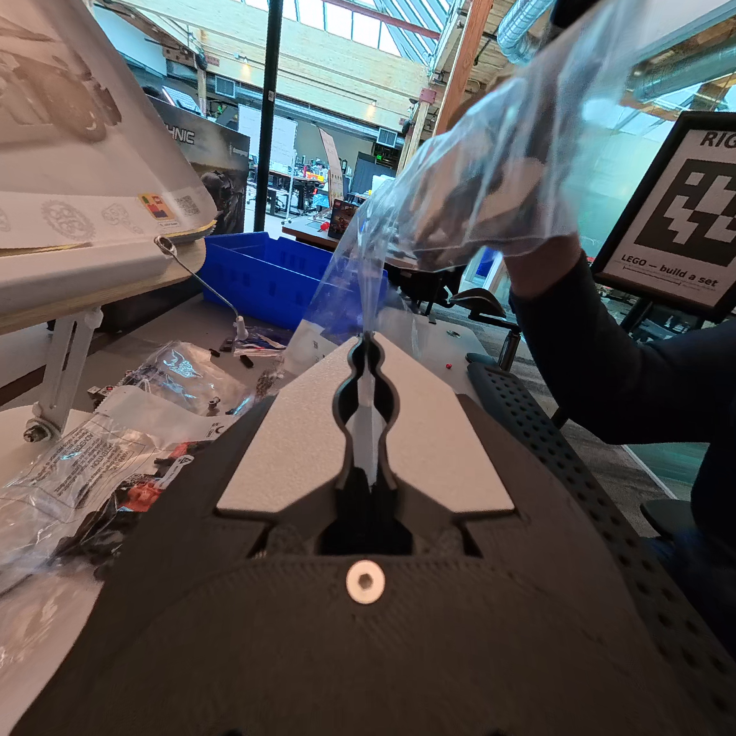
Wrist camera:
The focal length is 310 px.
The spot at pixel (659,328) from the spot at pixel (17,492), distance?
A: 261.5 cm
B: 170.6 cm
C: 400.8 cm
C
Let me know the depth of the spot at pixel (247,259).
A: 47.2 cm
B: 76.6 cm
A
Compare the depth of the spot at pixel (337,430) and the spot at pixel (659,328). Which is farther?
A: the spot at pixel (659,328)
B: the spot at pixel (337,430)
A
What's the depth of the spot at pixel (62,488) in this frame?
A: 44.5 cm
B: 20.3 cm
B
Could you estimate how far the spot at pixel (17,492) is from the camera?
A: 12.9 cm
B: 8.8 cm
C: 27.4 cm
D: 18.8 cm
D
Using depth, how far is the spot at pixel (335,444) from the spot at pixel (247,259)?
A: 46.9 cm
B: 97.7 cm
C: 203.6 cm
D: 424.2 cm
A
